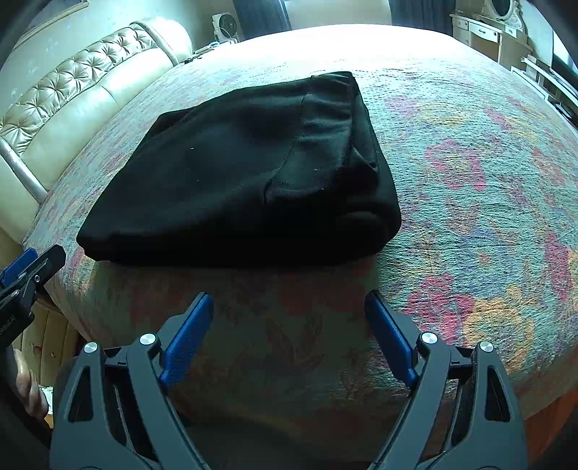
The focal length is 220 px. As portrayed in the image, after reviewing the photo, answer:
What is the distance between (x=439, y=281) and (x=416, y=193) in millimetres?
73

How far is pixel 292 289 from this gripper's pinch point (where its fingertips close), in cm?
0.6

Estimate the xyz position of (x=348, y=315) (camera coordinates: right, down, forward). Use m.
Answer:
(0.033, 0.047, 0.119)

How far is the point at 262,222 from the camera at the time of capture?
0.371 ft

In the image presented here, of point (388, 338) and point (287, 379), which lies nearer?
point (388, 338)

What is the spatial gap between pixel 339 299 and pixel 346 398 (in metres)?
0.060

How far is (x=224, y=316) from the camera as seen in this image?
133 mm

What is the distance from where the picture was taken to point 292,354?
0.370 feet

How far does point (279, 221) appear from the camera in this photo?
0.111 meters

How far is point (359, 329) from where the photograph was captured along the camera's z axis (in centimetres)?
11.3

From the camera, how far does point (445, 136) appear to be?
18.2cm

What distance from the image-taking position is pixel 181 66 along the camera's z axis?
104.3 centimetres

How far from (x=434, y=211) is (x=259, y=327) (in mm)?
147

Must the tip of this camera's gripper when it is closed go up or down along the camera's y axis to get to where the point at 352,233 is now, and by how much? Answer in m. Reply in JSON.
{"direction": "up", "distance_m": 0.037}

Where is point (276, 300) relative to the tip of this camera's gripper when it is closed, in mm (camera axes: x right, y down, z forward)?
(-10, 4, 3)

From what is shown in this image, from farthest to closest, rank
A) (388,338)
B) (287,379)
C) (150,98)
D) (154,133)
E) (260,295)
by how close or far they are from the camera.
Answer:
(150,98) > (154,133) > (260,295) > (287,379) > (388,338)

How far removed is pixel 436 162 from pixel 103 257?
1.057ft

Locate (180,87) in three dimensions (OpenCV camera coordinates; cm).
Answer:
(-36.8, -48.7, 55.4)

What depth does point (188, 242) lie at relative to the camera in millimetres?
124

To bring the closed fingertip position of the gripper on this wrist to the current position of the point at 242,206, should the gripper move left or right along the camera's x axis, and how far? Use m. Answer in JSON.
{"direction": "left", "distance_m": 0.027}

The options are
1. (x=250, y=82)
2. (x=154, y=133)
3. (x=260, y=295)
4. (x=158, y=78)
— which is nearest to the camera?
(x=260, y=295)

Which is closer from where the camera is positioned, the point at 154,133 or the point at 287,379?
the point at 287,379

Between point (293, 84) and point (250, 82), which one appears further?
point (250, 82)

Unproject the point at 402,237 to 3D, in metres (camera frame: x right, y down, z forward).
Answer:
(0.075, 0.003, 0.137)

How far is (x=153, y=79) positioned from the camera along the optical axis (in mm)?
965

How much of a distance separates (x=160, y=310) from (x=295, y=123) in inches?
6.81

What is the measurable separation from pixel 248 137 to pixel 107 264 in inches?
8.05
